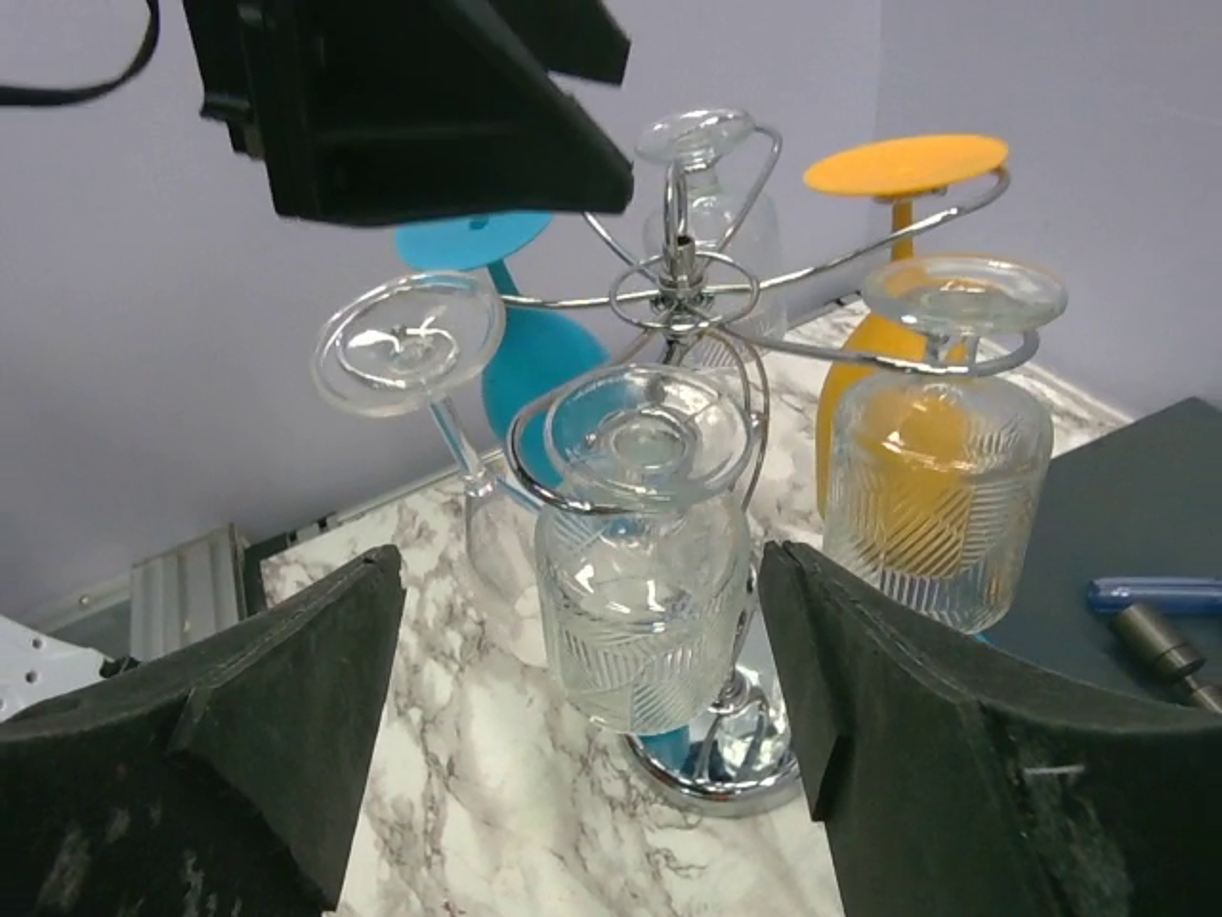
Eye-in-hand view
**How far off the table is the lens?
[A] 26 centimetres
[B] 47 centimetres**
B

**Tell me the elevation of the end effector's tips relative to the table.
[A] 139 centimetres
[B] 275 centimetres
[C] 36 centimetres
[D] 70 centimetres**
C

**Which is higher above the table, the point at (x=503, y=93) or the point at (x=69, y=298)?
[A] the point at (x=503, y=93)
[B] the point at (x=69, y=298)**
A

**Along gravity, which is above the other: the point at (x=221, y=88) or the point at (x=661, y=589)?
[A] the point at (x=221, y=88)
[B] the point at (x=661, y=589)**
A

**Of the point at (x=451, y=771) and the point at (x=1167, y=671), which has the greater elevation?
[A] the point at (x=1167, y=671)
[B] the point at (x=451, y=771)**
A

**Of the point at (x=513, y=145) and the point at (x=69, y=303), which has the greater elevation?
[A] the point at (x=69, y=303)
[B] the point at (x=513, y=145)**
B

